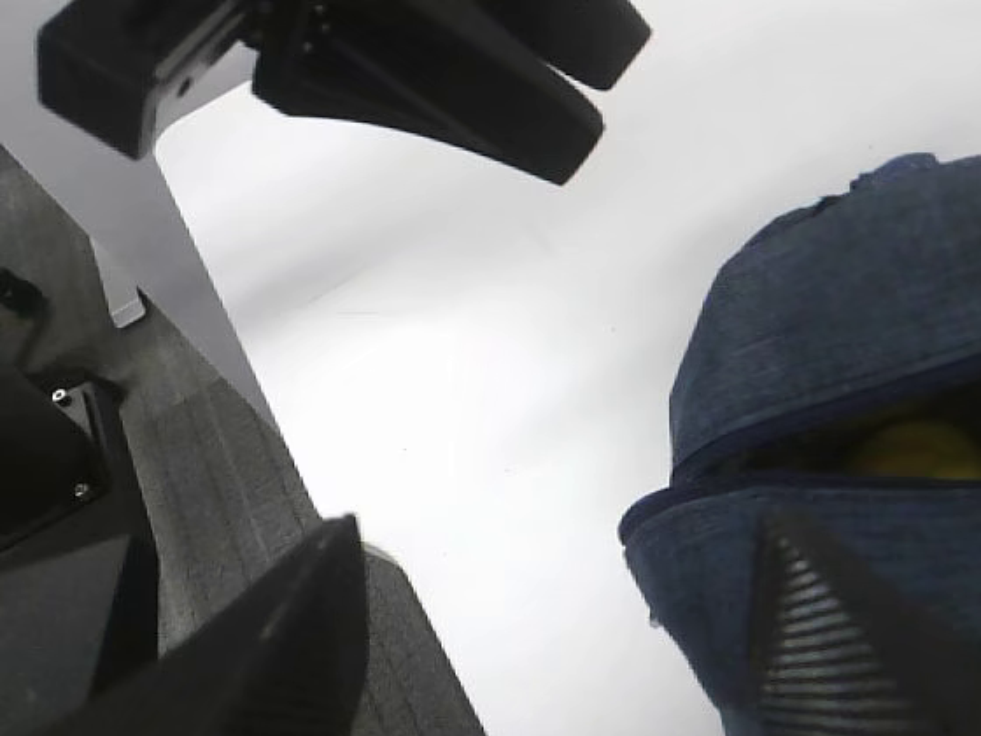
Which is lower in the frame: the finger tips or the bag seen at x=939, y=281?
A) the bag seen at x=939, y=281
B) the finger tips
B
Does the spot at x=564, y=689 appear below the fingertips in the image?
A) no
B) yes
B
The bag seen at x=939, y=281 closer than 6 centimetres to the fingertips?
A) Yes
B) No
B
